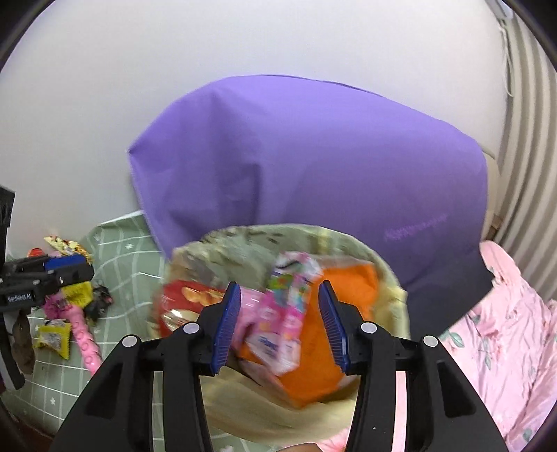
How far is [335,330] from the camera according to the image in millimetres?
82

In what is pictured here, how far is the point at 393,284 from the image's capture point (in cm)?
17.5

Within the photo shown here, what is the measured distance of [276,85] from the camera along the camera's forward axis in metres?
0.263

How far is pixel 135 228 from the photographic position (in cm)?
33.8

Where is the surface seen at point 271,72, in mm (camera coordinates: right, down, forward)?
(-15, -264, 277)

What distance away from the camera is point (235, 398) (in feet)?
0.386

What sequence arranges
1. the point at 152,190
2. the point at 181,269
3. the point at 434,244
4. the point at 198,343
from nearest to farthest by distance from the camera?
the point at 198,343 → the point at 181,269 → the point at 152,190 → the point at 434,244

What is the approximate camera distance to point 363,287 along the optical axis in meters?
0.180

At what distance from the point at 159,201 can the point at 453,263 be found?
81.6cm

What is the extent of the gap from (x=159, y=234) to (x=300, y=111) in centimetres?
28.4

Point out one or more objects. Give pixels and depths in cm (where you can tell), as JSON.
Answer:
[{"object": "pink cartoon wrapper", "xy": [282, 313]}, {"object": "red snack wrapper", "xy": [185, 296]}, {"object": "big purple pillow", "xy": [313, 167], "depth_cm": 28.2}, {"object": "orange bag", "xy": [324, 355]}, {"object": "pink twisted toy", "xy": [85, 341]}, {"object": "yellowish bag", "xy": [251, 389], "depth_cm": 12.8}]

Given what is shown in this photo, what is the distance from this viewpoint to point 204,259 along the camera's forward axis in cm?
22.6

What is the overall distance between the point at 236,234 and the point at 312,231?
8.5cm

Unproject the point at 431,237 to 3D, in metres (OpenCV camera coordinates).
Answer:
(0.385, 0.009, 0.448)

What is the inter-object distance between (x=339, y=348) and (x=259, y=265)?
0.163 metres

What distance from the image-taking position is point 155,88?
0.238 metres

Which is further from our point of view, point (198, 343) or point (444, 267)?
point (444, 267)

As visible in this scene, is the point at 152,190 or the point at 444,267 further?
the point at 444,267
